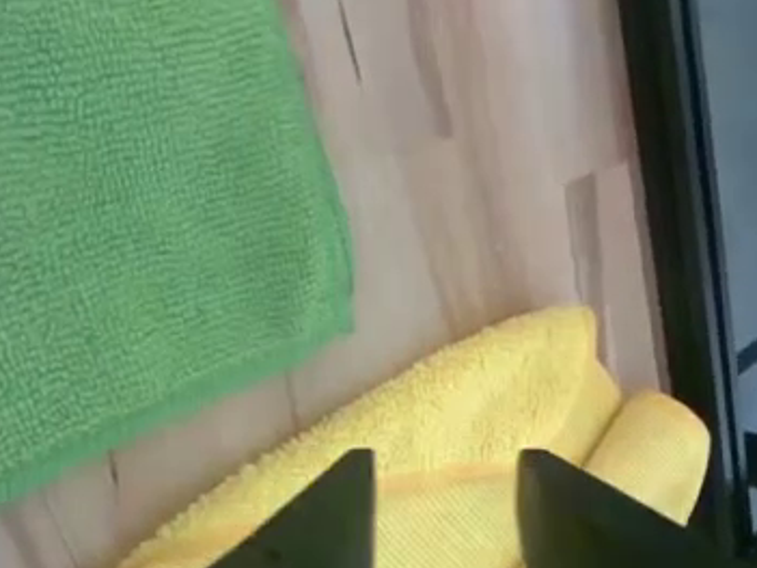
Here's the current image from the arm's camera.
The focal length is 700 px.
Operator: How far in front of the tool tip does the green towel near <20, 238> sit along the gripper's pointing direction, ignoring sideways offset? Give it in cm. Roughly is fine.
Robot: ~4 cm
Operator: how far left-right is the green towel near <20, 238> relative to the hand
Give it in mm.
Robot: 83 mm to the left
